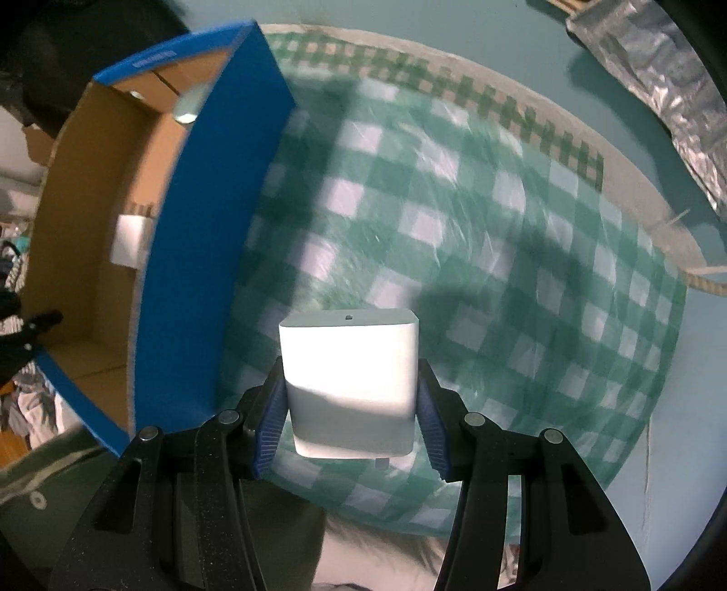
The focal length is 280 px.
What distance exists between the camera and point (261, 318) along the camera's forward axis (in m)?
0.221

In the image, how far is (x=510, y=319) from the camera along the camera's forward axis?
0.203 meters

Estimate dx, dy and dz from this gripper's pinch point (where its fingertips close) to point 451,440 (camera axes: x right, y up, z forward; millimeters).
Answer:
(27, -4, -62)

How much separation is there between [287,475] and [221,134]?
11.09 inches

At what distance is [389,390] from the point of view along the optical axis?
9.5 cm

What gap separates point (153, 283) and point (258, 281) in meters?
0.105

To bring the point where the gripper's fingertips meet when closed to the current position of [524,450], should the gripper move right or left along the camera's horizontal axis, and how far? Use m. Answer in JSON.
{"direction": "right", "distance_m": 0.050}

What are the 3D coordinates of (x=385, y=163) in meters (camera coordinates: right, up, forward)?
(0.027, 0.107, 0.212)

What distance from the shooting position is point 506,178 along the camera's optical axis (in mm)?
201

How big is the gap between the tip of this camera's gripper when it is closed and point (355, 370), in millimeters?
36

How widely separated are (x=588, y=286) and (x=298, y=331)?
0.852ft

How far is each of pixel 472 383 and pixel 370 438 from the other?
0.143m

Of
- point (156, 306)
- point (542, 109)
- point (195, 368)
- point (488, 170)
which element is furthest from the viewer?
point (542, 109)

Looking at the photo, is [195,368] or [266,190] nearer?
[195,368]

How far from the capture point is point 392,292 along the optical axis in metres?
0.212

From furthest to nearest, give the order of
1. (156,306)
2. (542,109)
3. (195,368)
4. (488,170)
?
(542,109) → (488,170) → (195,368) → (156,306)

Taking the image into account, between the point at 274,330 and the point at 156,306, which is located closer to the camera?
the point at 156,306

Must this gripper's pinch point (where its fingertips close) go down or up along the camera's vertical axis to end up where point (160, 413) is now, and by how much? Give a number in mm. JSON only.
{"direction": "down", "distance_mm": 41}

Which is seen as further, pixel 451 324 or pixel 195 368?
pixel 451 324

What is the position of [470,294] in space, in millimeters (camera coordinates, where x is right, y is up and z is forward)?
(93, -1, 206)

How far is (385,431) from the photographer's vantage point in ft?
0.317

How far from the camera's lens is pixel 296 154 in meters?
0.219

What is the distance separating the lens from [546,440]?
0.191 feet

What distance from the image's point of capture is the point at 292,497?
0.766 feet

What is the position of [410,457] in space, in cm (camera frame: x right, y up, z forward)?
(5.1, -14.3, 21.1)

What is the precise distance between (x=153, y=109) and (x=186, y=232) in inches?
10.02

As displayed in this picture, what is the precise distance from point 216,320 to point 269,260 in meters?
0.065
